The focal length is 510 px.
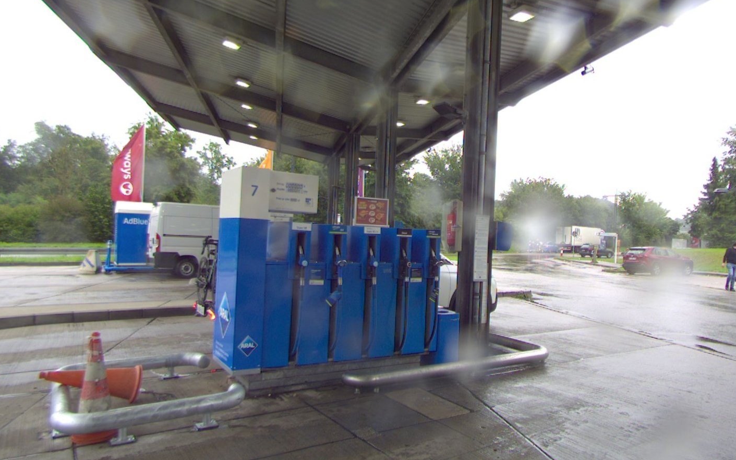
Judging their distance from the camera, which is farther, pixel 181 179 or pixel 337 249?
pixel 181 179

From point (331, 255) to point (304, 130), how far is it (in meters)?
16.6

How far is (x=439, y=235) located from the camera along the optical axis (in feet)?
19.9

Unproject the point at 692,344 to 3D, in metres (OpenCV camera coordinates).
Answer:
(4.67, 1.59, 7.20)

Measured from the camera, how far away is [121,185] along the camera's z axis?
26300 mm

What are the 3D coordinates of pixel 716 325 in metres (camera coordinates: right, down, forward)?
(6.31, 1.67, 9.04)

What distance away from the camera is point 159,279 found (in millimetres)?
15473

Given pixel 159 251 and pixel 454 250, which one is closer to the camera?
pixel 454 250

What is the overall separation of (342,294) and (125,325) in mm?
4636

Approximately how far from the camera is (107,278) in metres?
15.5

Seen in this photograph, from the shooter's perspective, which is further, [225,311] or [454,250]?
[454,250]

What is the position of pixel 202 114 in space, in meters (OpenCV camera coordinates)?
(-6.59, -4.42, 20.78)

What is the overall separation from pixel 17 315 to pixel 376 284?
6.13 meters

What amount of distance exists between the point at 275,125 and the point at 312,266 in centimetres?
1516

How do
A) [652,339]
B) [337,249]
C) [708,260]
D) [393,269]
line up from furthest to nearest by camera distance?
[708,260], [652,339], [393,269], [337,249]

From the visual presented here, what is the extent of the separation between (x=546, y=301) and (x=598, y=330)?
3974 mm

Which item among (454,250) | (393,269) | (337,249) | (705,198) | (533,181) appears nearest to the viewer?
(337,249)

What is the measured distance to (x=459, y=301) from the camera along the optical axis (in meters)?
6.35

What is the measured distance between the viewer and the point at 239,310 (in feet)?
15.2

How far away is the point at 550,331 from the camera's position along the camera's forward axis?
7.90 metres

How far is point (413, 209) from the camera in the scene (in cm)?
5588

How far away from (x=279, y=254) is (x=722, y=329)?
25.8 feet

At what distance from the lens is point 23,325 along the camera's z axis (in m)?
7.87
